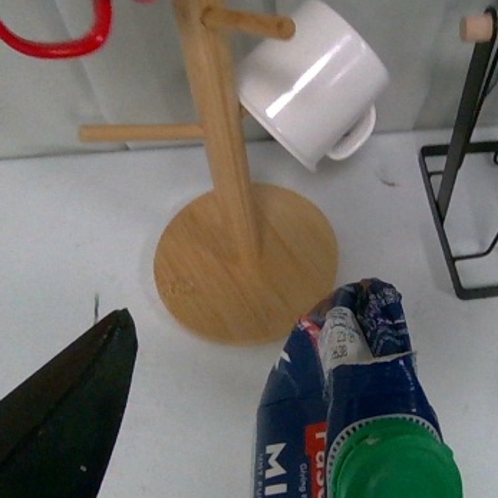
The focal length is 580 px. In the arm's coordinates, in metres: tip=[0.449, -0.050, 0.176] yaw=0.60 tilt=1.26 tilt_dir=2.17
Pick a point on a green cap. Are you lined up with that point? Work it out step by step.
Green cap: at (393, 488)
Spot straight below the gripper: (341, 417)
Offset right in the image: about 0.011 m
Offset up in the image: about -0.016 m
Image right, in the arm's axes = (cos(yaw), sin(yaw)) = (cos(0.60), sin(0.60)) = (0.825, 0.565)
Image up, in the arm's axes = (-sin(yaw), cos(yaw)) = (-0.565, 0.825)
Move = offset right * image right + offset up * image up = 0.011 * (0.825, 0.565) + (-0.016) * (-0.565, 0.825) = (0.018, -0.007) m
Goal = tip + move = (0.449, -0.050) + (0.018, -0.007) = (0.467, -0.057) m
Distance to move = sqrt(0.018^2 + (-0.007)^2) = 0.019 m
Lined up (within 0.02 m)? 0.019 < 0.02, so yes
